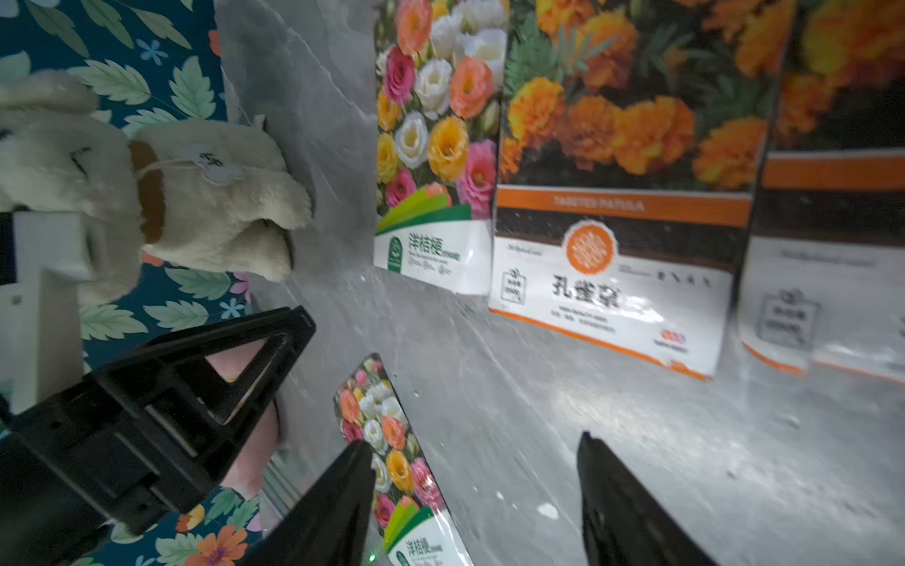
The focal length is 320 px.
### If the marigold packet seen at (x=639, y=95) is ranked as less distant from the camera than the white fluffy plush toy, is that ranking correct or wrong?
Correct

### If this image were projected onto a thin translucent screen, which side of the rose packet seen at (x=441, y=42) would the white fluffy plush toy seem to be on, left or right, to someone standing behind the screen?
Right

### After rotating the photo 90 degrees clockwise, is the white fluffy plush toy higher or lower than the rose packet seen at (x=441, y=42)?
Higher

### When the marigold packet seen at (x=639, y=95) is dragged toward the photo's centre, which side of it trails, right or left?
Right

### Suppose the lens is sharp at the distance of the marigold packet seen at (x=639, y=95). Is the white fluffy plush toy blurry from being in front of the focus or behind the focus?
Behind the focus

### Suppose the wrist-camera picture is spun 180 degrees. Of the rose packet seen at (x=441, y=42) or the white fluffy plush toy, which ends up closer to the image's top?
The white fluffy plush toy

